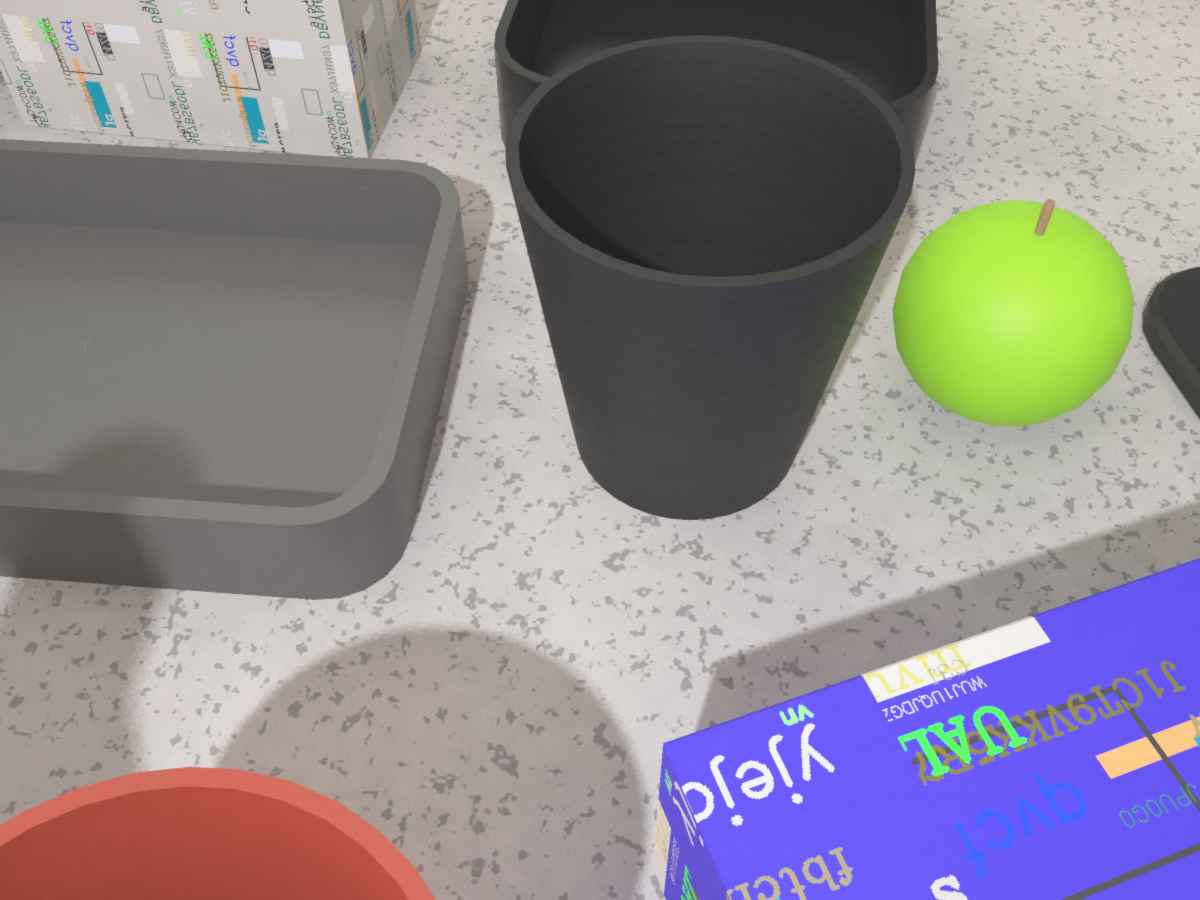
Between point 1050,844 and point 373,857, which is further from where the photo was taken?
point 1050,844

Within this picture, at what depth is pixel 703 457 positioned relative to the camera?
0.292 meters

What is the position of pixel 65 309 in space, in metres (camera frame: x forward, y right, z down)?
(0.369, -0.167, -0.044)

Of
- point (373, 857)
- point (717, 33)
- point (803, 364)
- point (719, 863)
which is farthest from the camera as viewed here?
point (717, 33)

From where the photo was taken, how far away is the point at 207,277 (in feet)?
1.239

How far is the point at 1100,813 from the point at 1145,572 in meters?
0.124

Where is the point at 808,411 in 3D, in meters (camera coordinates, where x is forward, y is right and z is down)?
(0.297, 0.052, -0.010)

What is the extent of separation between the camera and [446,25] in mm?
476

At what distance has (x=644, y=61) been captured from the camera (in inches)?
11.52

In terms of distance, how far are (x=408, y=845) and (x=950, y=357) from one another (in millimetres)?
182

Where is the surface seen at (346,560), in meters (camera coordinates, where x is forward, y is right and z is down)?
(0.294, -0.063, 0.028)

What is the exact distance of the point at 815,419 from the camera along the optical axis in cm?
34.3

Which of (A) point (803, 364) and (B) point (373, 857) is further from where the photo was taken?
(A) point (803, 364)

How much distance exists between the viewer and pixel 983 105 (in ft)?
1.444

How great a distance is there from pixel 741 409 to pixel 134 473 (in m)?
0.171

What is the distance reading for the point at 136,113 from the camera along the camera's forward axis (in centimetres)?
42.1

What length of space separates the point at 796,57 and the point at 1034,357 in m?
0.096

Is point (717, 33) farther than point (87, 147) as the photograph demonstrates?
Yes

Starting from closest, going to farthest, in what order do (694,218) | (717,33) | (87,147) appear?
(694,218) < (87,147) < (717,33)

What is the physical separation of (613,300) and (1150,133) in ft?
0.919

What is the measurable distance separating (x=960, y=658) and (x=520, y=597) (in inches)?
4.77

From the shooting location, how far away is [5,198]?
38.7cm

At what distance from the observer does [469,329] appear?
367 millimetres
